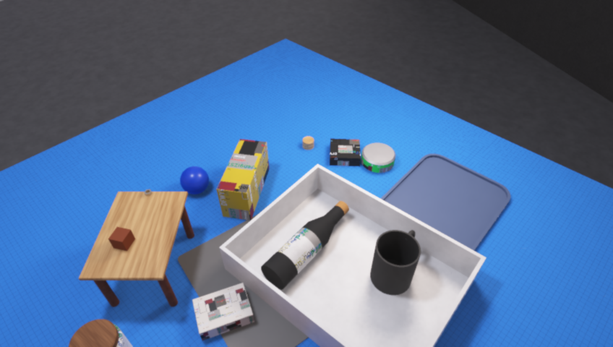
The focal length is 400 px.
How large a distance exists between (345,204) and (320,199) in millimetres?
87

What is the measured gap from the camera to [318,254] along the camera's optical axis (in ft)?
2.763

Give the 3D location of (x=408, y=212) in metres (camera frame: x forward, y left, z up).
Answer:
(0.925, -0.234, -0.090)

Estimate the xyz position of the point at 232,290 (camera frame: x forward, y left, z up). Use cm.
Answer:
(75.6, 13.8, -21.8)

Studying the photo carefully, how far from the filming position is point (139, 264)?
693 millimetres

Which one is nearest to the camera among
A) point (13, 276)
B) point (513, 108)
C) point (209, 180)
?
point (13, 276)

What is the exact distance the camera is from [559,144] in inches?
91.94

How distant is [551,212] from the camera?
0.927 metres

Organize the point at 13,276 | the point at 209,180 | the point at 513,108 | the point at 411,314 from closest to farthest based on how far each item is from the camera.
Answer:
1. the point at 411,314
2. the point at 13,276
3. the point at 209,180
4. the point at 513,108

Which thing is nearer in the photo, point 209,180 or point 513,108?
point 209,180

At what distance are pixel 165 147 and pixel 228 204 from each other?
0.331m

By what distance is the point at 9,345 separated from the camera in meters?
0.716

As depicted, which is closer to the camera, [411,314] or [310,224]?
[411,314]

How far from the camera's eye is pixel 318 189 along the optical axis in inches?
38.44

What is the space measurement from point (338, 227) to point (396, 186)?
189mm

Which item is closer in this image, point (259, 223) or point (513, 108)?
point (259, 223)

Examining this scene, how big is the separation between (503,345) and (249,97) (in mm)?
934

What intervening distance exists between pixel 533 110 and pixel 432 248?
2.176 m

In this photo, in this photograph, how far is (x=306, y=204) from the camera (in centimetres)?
94.2

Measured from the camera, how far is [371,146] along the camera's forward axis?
3.421 feet

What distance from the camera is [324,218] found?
84.6 centimetres

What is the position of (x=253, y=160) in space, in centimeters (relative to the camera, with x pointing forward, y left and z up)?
(91.8, 12.1, 2.9)

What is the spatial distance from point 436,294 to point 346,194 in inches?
11.03
